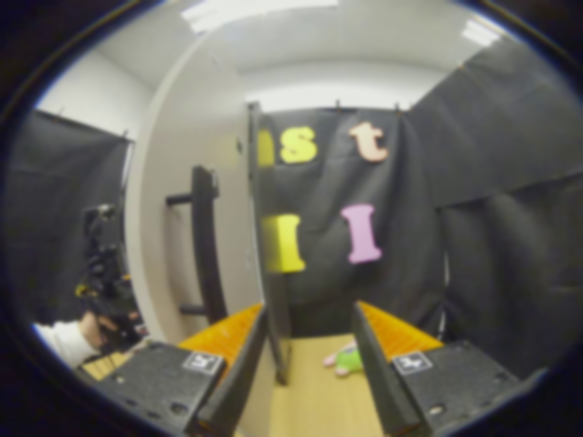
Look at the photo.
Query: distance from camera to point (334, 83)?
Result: Point (334, 83) sits about 47.3 in away.
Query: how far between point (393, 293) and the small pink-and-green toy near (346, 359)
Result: They're about 18.6 in apart.
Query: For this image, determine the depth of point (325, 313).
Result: Around 35.1 in.
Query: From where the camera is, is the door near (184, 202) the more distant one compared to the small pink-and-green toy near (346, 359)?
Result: Nope.
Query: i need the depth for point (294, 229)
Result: 37.6 in from the camera.
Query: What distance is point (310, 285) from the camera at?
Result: Roughly 35.9 in from the viewpoint.
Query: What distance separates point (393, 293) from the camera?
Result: It's roughly 33.4 in from the lens.
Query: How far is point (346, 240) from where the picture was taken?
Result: It's about 36.1 in away.
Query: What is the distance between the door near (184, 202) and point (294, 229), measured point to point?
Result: Best guess: 32.4 in.
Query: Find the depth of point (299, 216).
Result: 38.1 in.
